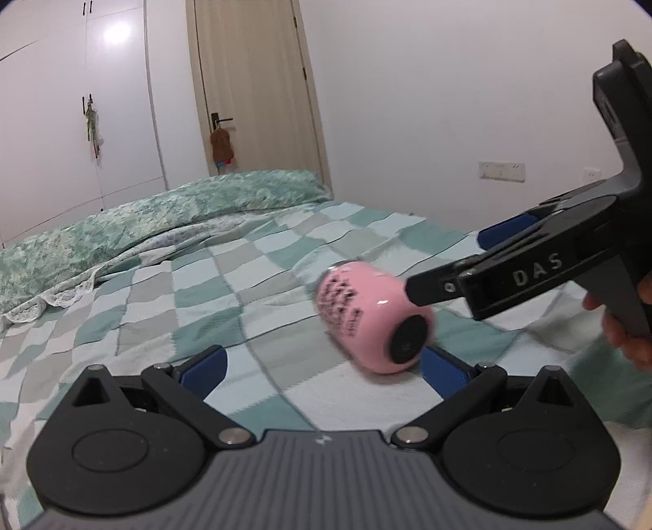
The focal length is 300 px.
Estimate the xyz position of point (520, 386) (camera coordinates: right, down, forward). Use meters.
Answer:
(0.064, 0.038, 0.080)

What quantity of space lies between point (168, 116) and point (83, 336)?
1758 mm

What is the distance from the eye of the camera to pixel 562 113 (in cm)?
85.9

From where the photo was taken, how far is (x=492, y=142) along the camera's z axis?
3.986 feet

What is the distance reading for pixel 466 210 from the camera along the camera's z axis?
1.51 metres

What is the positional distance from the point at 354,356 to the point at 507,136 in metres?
1.39

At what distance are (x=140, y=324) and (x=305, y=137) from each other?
209.0 centimetres

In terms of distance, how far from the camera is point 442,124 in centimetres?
140.7

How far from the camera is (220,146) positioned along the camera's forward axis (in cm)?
182.4

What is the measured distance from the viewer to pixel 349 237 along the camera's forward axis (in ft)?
1.90

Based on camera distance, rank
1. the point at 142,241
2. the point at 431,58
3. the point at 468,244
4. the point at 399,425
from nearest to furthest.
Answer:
the point at 399,425, the point at 468,244, the point at 142,241, the point at 431,58

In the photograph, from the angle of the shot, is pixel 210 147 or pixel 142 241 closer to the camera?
pixel 142 241

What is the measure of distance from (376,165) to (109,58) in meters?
2.01

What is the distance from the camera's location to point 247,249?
2.168 feet

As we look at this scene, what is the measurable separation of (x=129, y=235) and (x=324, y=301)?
0.68m

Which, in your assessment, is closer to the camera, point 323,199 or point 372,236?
point 372,236

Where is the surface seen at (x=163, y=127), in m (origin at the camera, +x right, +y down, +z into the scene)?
(-1.045, -0.927, 1.600)

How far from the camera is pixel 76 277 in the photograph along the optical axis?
601 millimetres

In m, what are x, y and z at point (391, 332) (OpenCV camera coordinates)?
(0.051, 0.047, 0.231)

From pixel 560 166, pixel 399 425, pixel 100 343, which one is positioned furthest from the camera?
pixel 560 166

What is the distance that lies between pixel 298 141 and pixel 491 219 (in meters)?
1.48

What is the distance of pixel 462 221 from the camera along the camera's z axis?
1.56 m

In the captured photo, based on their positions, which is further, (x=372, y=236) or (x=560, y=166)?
(x=560, y=166)
